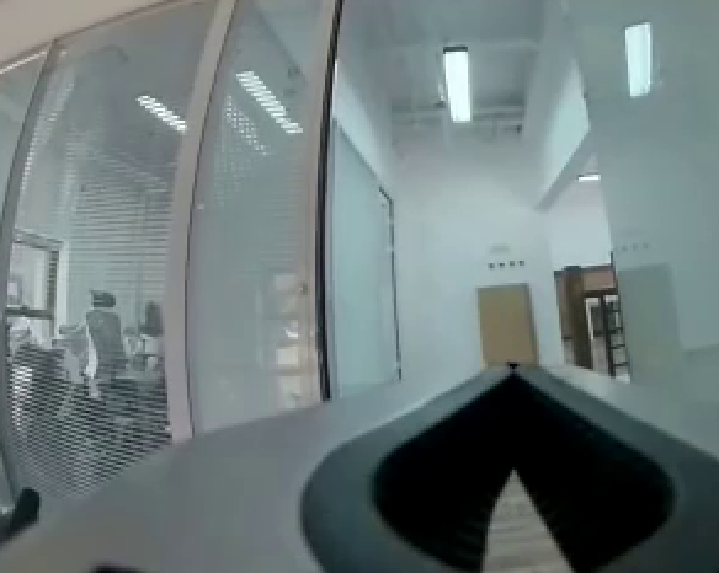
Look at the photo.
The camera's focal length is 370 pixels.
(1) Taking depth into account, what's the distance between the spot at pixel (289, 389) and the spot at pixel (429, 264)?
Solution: about 3.70 meters
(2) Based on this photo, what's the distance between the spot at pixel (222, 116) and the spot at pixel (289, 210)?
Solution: about 0.44 meters
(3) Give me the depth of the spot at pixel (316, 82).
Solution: about 1.18 meters
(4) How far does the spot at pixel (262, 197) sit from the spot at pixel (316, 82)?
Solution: about 0.42 meters
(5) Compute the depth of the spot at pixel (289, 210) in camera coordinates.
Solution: about 1.18 meters
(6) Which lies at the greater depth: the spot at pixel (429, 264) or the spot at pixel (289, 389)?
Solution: the spot at pixel (429, 264)
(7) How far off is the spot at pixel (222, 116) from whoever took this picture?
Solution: about 1.27 meters
